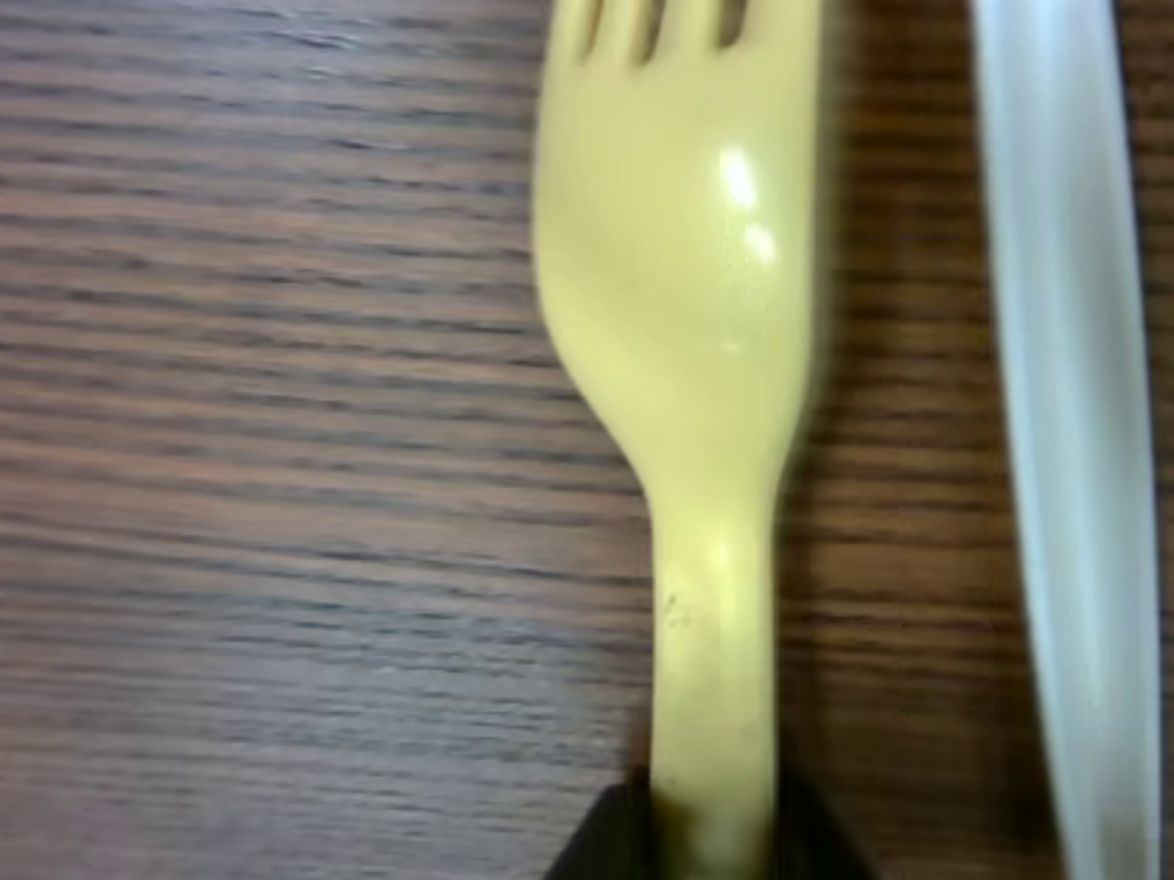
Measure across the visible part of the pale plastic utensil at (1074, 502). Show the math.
Real size ≈ 1.2 cm
Endpoints: (1017, 508), (1153, 496)
Apparent size = sqrt((1153 - 1017)^2 + (508 - 496)^2) = 137 px
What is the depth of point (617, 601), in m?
0.089
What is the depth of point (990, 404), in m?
0.078
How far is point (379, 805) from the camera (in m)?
0.102
